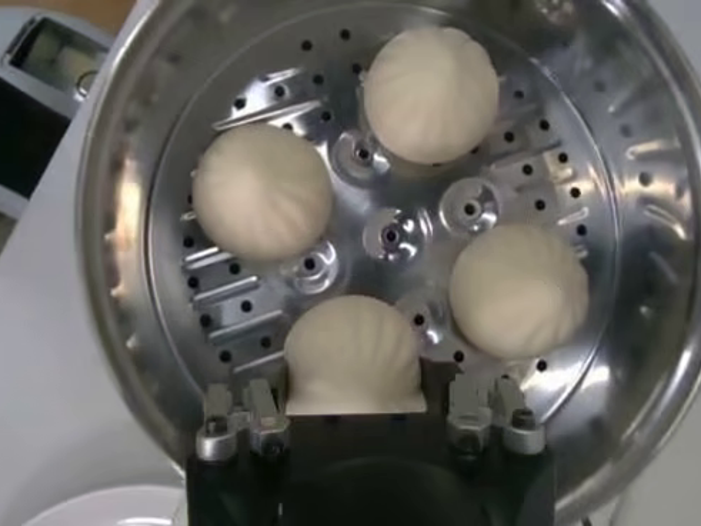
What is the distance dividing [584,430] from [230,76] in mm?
274

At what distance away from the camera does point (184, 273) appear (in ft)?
0.89

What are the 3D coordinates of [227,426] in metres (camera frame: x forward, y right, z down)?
(0.148, -0.039, 0.051)

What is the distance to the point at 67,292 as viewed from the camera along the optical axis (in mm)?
411

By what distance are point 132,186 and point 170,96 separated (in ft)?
0.17

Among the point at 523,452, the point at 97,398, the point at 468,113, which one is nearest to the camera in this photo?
the point at 523,452

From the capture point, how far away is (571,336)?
24.1 cm

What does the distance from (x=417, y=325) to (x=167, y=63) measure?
18.9 cm

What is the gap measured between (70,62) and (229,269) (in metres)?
1.01

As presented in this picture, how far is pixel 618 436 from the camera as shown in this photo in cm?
21.7

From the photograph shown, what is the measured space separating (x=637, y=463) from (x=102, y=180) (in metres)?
0.27

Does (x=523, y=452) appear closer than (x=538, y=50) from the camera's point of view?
Yes

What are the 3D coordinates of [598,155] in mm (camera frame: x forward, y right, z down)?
(272, 143, -62)

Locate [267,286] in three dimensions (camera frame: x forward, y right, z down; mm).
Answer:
(274, -48, 14)

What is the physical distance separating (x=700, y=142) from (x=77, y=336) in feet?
1.50

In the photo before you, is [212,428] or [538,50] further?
[538,50]

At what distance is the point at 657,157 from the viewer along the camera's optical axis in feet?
0.78

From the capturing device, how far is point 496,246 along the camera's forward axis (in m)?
0.25

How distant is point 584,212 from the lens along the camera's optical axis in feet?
0.90

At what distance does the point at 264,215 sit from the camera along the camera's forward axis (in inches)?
9.03

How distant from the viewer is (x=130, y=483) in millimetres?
398

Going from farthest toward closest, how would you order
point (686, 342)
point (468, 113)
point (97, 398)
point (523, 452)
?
1. point (97, 398)
2. point (468, 113)
3. point (686, 342)
4. point (523, 452)

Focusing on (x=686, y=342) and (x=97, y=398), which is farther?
(x=97, y=398)
